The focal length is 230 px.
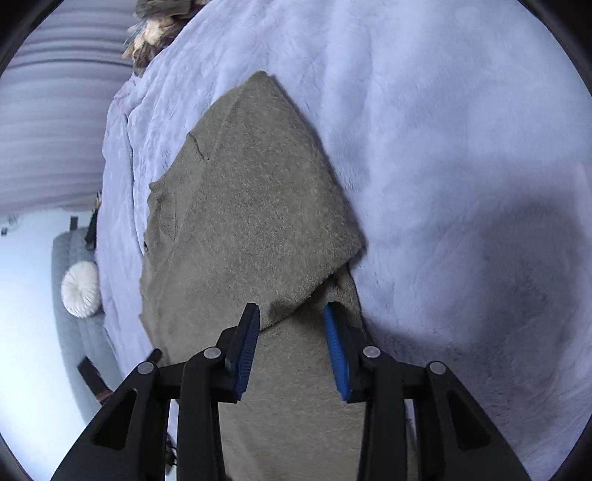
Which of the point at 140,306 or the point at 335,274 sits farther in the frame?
the point at 140,306

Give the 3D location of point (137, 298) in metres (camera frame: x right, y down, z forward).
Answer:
(-0.374, 0.112, 0.448)

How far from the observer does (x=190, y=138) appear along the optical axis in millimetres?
218

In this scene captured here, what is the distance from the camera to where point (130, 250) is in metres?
0.451

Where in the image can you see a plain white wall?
(26, 296)

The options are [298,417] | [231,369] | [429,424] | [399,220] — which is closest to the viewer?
[429,424]

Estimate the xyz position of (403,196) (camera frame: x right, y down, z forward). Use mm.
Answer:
(53, -26, 96)

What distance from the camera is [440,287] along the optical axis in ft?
0.291

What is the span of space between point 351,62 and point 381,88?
0.027 meters

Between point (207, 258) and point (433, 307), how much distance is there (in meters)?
0.190

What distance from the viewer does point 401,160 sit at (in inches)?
3.73

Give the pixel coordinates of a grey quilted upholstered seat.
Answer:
(69, 336)

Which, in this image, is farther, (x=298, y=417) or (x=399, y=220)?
(x=298, y=417)

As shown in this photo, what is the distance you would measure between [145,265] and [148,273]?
2.6 centimetres

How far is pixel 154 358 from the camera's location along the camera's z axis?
34.0 centimetres

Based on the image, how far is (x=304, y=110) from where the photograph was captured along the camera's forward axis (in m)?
0.128

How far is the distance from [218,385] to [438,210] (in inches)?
4.49

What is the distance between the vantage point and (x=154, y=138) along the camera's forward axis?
0.293 meters

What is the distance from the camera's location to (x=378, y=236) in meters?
0.109
